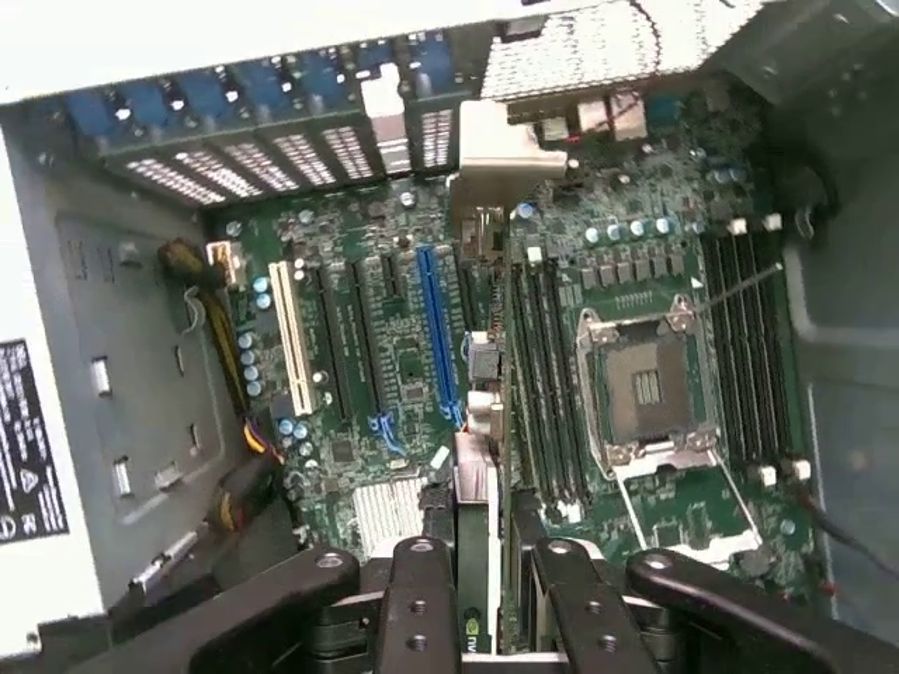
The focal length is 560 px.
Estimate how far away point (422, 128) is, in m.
0.24
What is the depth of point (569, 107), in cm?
29.5
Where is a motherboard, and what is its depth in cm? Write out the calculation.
Pixel: (628, 309)
Edges: (247, 393), (788, 338)
Span in pixels = √((788 - 247)² + (393 - 338)²) = 544 px
Physical span ≈ 31.7 cm
Depth = focal length · physical span / span in pixels = 560 · 31.7 / 544 = 32.6 cm
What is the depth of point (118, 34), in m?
0.16
